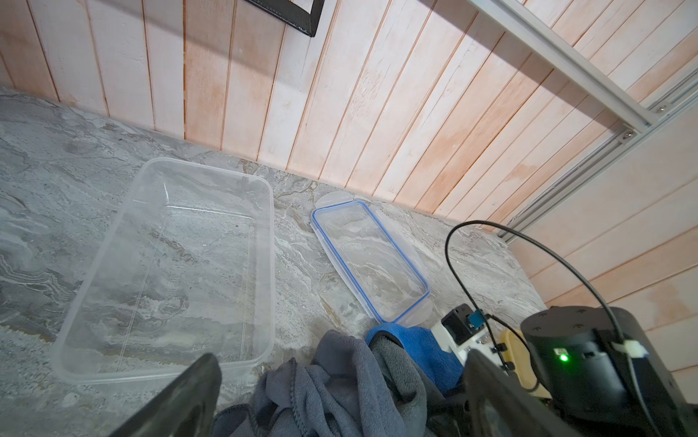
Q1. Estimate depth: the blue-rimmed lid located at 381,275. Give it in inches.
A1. I'd estimate 17.3 inches.

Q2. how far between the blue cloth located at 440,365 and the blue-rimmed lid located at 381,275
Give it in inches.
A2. roughly 6.1 inches

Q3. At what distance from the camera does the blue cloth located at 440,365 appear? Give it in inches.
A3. The depth is 13.2 inches.

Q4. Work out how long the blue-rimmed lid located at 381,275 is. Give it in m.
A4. Estimated 0.257 meters.

